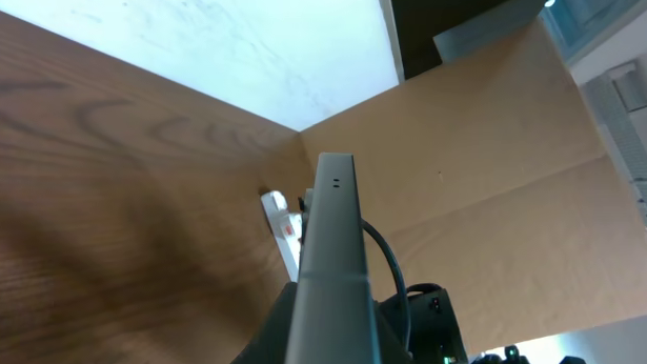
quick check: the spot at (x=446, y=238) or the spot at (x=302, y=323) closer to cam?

The spot at (x=302, y=323)

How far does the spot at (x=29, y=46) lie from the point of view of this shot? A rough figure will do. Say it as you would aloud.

Three hundred forty-seven millimetres

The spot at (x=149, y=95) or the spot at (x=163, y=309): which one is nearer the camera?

The spot at (x=163, y=309)

